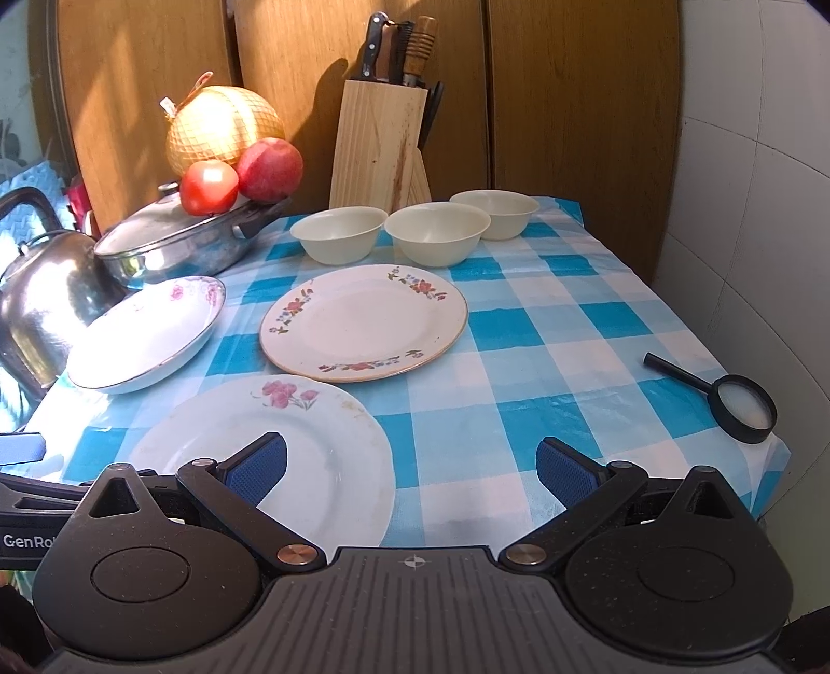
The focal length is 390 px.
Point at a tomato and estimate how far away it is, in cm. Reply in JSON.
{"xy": [208, 188], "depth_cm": 34.8}
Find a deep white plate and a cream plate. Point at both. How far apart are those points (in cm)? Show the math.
Deep white plate: pixel (335, 492), depth: about 19.3 cm
Cream plate: pixel (373, 321), depth: about 32.7 cm
Gap in the image plane: about 10.0 cm
Depth gap = 32.7 - 19.3 = 13.4 cm
Straight-line distance = sqrt(gap in the image plane^2 + depth gap^2) = sqrt(10.0^2 + 13.4^2) = 16.7 cm
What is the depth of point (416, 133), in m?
0.46
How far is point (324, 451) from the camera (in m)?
0.21
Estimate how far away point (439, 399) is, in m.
0.26
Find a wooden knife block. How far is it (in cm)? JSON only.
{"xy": [378, 162], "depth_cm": 48.4}
